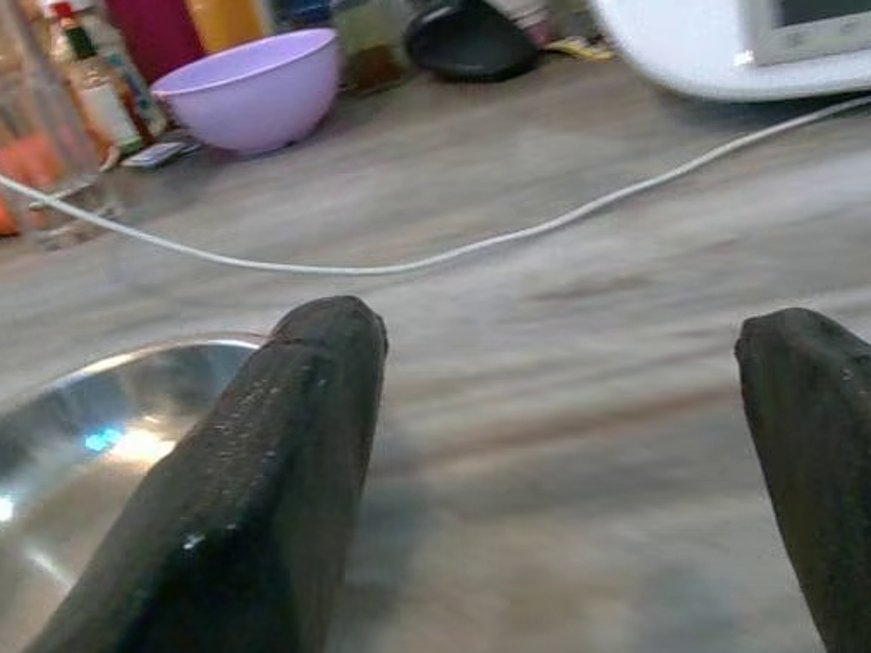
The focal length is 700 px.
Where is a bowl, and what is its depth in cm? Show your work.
Location: (256, 97)
Opposite edges: (180, 123), (336, 71)
Span in the image = sqrt((336 - 180)^2 + (123 - 71)^2) = 164 px
True span: about 11.9 cm
Distance from the camera = focal length * true span / span in the image = 700 * 11.9 / 164 = 50.8 cm
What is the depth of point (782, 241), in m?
0.27
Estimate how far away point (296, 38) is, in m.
0.57
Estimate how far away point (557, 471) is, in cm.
19.6
